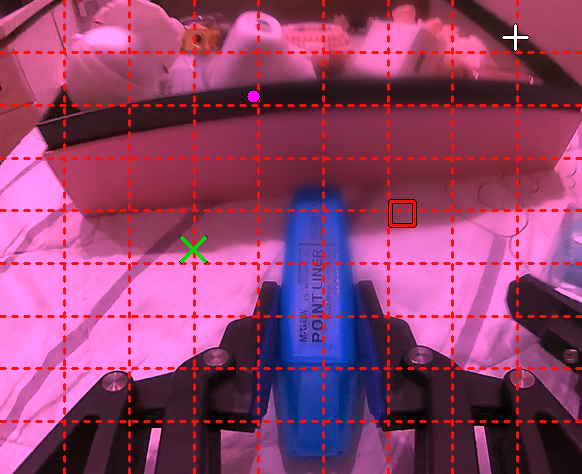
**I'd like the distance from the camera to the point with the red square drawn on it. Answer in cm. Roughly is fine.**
15

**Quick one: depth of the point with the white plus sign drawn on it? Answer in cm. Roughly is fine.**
17

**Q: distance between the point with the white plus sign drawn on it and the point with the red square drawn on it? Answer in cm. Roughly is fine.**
16

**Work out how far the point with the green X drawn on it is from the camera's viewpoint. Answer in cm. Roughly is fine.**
14

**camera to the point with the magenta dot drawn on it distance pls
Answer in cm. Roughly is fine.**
12

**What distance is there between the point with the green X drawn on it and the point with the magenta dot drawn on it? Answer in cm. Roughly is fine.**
7

